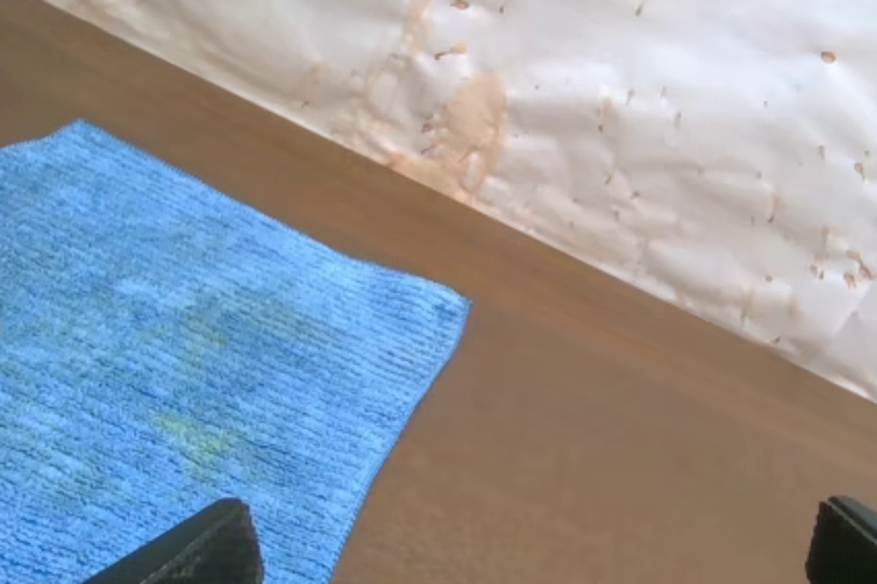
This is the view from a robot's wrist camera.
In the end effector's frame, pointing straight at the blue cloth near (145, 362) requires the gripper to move down.
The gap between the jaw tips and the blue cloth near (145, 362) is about 28.2 cm.
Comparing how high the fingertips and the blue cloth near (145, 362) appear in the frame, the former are lower.
